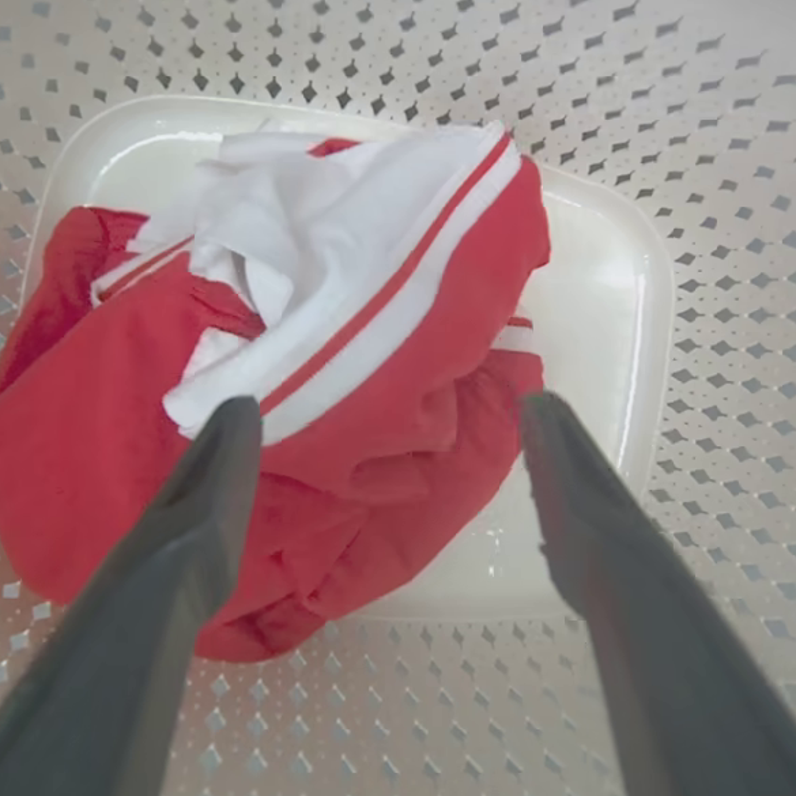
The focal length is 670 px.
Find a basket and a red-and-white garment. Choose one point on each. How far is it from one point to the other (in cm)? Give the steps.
Basket: pixel (784, 76), depth: about 17.8 cm
Red-and-white garment: pixel (312, 291), depth: about 18.5 cm
Offset in the image plane: about 14.0 cm
Depth offset = 18.5 - 17.8 = 0.7 cm
Straight-line distance = sqrt(offset in the image plane^2 + depth offset^2) = sqrt(14.0^2 + 0.7^2) = 14.0 cm
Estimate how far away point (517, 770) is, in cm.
21.5
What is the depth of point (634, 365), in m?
0.30
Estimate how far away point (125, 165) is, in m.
0.26
